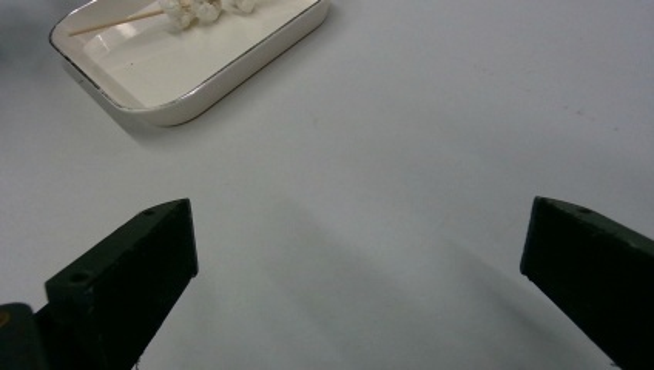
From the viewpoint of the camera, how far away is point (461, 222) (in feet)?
0.409

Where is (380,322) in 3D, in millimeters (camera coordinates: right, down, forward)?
(18, 45, 109)

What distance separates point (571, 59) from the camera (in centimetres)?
16.5

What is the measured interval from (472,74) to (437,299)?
11.6cm

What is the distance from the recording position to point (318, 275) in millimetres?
121

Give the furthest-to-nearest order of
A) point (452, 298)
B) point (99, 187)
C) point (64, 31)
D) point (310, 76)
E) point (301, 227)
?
1. point (64, 31)
2. point (310, 76)
3. point (99, 187)
4. point (301, 227)
5. point (452, 298)

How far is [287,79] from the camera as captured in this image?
0.610 ft

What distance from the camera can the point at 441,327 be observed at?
0.347ft

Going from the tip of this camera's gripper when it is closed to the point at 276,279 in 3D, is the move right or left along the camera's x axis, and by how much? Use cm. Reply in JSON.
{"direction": "left", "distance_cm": 2.7}

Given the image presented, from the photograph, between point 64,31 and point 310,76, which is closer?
point 310,76

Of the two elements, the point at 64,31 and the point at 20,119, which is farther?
the point at 64,31

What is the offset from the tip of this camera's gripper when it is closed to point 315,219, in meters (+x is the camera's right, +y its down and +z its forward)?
(-0.013, 0.007, 0.022)

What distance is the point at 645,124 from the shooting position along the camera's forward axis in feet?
0.454

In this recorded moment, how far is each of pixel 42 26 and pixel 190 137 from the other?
209 millimetres

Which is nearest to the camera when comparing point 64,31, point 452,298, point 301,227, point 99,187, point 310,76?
point 452,298

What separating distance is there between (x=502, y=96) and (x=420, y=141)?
4.8cm

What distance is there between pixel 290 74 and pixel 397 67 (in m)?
0.058

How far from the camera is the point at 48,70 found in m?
0.227

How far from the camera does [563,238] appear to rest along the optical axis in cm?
7.5

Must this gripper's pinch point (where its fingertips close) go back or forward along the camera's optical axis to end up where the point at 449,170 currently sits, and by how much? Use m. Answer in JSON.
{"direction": "forward", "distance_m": 0.026}

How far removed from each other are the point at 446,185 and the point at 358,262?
0.048 metres

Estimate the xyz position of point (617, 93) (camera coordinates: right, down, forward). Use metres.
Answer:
(0.131, -0.041, 0.150)

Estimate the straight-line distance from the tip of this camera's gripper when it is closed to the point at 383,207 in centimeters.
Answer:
2.5

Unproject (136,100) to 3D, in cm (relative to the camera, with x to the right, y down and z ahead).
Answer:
(-10.8, -4.8, 19.0)

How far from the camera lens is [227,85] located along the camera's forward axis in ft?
0.581

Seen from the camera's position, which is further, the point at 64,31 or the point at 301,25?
the point at 64,31

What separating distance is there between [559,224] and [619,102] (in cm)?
11.3
